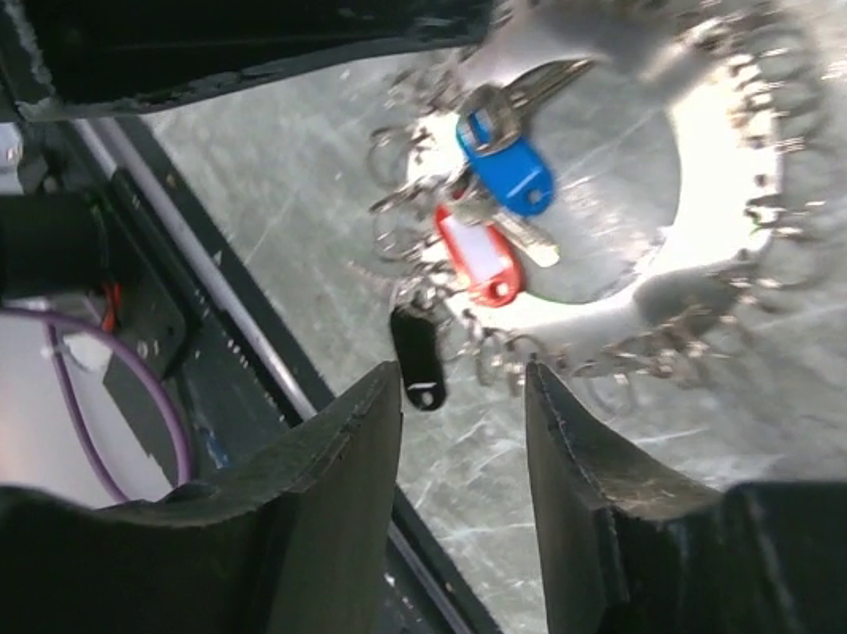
Projected onto the approach axis, the distance from the fingertips to the black key located at (415,337) comes to 8.0 centimetres.
The distance separating the blue key located at (518,178) from the fingertips is 10.4 centimetres.
For the fingertips to be even with the red key located at (479,250), the arm must advance 8.8 centimetres.
Laterally, the black key located at (415,337) lies away from the gripper tips by 2.4 centimetres to the left.
The lateral offset of the red key located at (479,250) from the gripper fingertips is 0.3 centimetres to the right.
